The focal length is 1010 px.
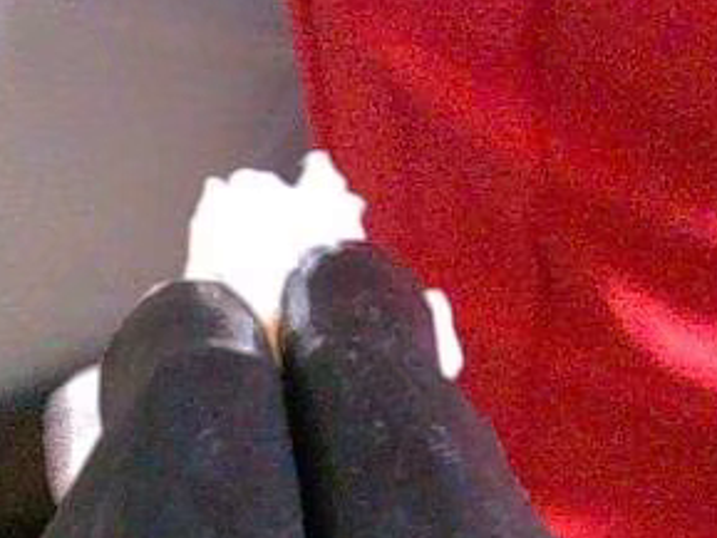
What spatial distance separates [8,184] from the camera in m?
0.276

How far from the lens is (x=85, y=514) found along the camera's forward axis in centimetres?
6.0

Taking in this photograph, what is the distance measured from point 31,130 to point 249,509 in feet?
0.758

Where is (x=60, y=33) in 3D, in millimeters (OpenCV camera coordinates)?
(-76, -60, 251)

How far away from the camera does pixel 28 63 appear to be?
252 millimetres

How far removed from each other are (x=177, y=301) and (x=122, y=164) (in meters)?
0.221

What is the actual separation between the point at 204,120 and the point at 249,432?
241 millimetres

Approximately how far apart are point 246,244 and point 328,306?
1.7 cm

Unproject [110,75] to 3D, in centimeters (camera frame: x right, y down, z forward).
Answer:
(-6.8, -5.2, 26.8)

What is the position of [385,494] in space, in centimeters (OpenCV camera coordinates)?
(0.2, 1.4, 6.2)

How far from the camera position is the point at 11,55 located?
0.248m

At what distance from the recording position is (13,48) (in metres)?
0.247

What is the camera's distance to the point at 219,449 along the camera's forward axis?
6.1 centimetres

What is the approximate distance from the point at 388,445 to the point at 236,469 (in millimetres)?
11

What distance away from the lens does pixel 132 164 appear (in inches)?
11.56

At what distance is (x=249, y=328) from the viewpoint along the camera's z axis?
0.076m

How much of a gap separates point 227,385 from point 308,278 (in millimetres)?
24

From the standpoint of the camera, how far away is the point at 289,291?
89mm
